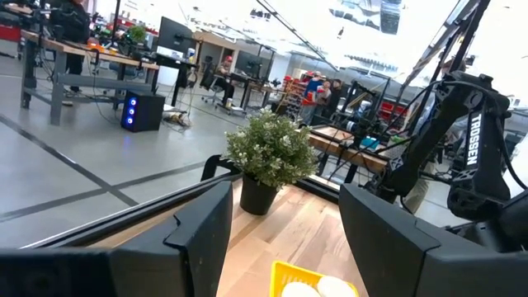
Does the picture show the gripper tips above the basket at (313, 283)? yep
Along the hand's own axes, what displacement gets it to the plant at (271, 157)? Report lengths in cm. left 0.2, down 12.6, forward 37.0
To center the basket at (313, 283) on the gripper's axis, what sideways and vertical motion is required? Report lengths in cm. right 5.0, down 21.9
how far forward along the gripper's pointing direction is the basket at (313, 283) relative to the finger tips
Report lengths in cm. 16.5
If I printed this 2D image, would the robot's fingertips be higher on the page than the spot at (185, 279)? yep
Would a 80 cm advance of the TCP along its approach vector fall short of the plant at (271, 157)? nope
